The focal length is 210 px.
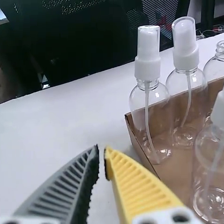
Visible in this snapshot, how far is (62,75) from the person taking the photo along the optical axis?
647mm

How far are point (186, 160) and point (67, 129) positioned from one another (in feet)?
0.61

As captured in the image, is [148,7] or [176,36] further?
[148,7]

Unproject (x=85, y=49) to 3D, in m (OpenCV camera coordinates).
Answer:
(-0.075, -0.176, 0.591)

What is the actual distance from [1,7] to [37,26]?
0.285 ft

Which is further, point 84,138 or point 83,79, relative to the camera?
point 83,79

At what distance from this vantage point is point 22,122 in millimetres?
379

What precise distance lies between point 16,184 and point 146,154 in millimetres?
171

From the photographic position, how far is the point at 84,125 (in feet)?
1.10

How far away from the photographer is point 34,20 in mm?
529

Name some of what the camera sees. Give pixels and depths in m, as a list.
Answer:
- box (135, 137): 0.234 m
- capped bottles (150, 93): 0.200 m

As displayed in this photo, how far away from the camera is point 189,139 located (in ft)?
0.84

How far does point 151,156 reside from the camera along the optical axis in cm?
25.4

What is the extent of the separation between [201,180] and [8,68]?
5.214 feet

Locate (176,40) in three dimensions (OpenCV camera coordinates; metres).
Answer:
(0.055, -0.061, 0.178)

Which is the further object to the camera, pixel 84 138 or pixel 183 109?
pixel 84 138

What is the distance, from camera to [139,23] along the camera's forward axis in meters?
0.57

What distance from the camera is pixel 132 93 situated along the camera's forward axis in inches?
8.27
